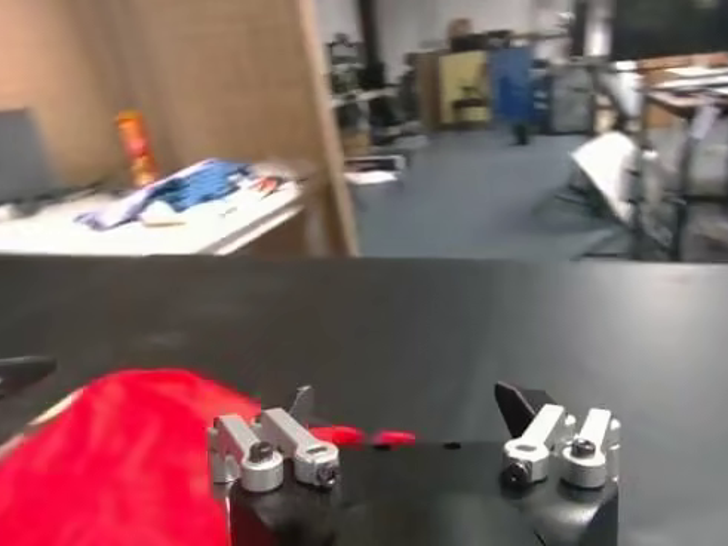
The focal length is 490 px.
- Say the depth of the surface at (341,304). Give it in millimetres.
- about 527 mm
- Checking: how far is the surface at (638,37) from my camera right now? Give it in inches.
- about 69.8 in
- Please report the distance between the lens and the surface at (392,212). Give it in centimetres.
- about 372.8 cm
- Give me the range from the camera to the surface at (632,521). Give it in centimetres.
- about 24.3 cm
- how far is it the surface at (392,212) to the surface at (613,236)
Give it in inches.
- about 63.6 in
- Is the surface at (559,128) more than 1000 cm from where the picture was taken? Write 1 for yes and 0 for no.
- 0
